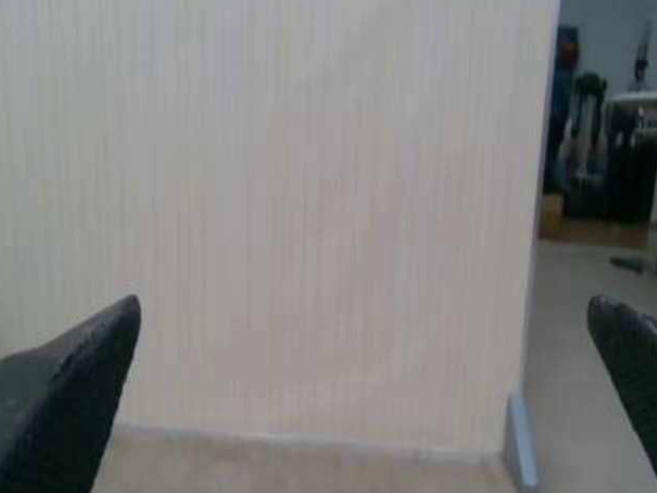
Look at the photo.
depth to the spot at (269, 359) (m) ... 1.042
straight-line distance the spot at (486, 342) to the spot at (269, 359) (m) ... 0.430
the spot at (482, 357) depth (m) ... 1.010
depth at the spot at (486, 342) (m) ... 1.004
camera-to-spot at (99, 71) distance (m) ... 0.961
